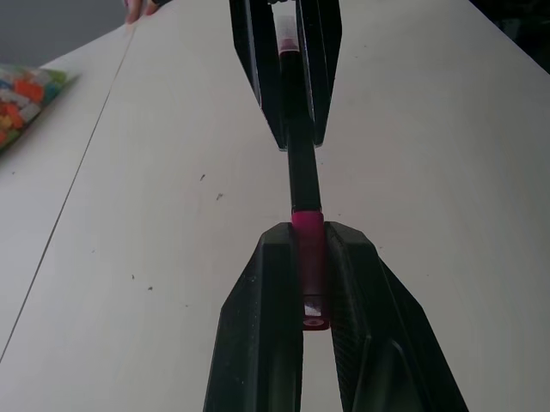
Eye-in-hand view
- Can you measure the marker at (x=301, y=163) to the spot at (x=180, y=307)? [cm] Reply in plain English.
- The marker at (x=301, y=163) and the spot at (x=180, y=307) sit about 12.3 cm from each other.
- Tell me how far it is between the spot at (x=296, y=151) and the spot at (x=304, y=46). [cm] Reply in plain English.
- Measured in 3D, the distance from the spot at (x=296, y=151) to the spot at (x=304, y=46) is 3.4 cm.
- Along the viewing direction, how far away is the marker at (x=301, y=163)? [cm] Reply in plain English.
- The marker at (x=301, y=163) is at a depth of 10.4 cm.
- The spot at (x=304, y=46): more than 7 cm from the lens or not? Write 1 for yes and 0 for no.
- 1
